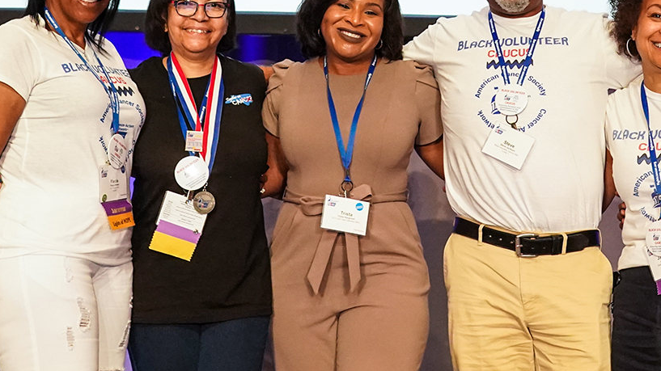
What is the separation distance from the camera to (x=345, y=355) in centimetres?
261

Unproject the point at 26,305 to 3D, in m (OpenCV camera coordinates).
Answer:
(-0.79, 0.31, 2.24)

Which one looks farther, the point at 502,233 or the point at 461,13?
the point at 461,13

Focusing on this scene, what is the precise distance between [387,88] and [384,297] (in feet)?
2.21

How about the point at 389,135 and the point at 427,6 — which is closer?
the point at 389,135

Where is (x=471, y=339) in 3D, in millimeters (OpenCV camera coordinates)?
(443, 484, 2675)

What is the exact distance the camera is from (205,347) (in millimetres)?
2571

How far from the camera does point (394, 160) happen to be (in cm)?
271

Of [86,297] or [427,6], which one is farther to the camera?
[427,6]

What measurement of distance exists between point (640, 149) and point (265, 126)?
3.90ft

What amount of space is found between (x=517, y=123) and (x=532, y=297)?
0.55 meters

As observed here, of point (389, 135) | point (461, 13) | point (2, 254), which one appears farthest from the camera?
point (461, 13)

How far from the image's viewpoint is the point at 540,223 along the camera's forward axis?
8.67 feet

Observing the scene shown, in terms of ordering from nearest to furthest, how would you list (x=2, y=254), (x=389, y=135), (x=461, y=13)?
(x=2, y=254) < (x=389, y=135) < (x=461, y=13)

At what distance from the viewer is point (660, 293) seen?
243 cm

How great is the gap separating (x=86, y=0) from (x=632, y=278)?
72.0 inches

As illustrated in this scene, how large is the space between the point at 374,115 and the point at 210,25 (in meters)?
0.60

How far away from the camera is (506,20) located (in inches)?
111

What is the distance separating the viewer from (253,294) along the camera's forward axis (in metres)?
2.61

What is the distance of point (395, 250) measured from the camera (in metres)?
2.66

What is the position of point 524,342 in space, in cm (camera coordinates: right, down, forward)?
(61, 49, 267)

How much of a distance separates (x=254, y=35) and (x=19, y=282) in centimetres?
185

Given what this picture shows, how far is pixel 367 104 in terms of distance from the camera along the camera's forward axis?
273cm
